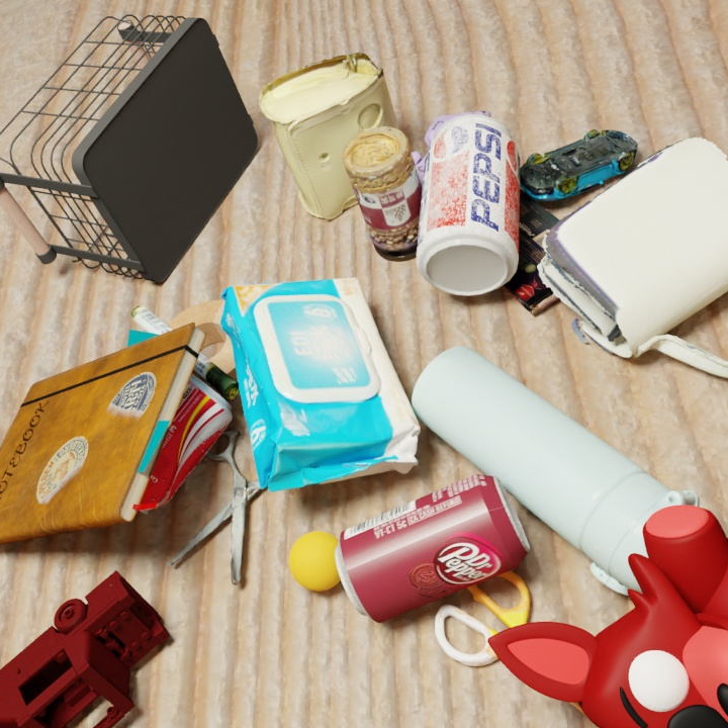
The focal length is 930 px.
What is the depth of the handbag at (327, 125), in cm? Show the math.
Edge pixels: (294, 71), (353, 205)
Physical size parallel to the image plane ≈ 13.4 cm
Apparent size = √((353 - 294)² + (205 - 71)²) = 146 px
Depth = focal length × physical size / apparent size = 930 × 13.4 / 146 = 85.4 cm
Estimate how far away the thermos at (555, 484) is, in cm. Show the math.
Edge pixels: (411, 397), (647, 553)
Physical size parallel to the image plane ≈ 18.7 cm
Apparent size = √((647 - 411)² + (553 - 397)²) = 283 px
Depth = focal length × physical size / apparent size = 930 × 18.7 / 283 = 61.5 cm
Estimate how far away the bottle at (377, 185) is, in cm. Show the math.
Edge pixels: (369, 129), (406, 259)
Physical size parallel to the image plane ≈ 11.5 cm
Apparent size = √((406 - 369)² + (259 - 129)²) = 135 px
Depth = focal length × physical size / apparent size = 930 × 11.5 / 135 = 79.2 cm
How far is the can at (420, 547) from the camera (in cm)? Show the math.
Edge pixels: (343, 586), (516, 512)
Physical size parallel to the image plane ≈ 12.1 cm
Apparent size = √((516 - 343)² + (586 - 512)²) = 188 px
Depth = focal length × physical size / apparent size = 930 × 12.1 / 188 = 59.9 cm
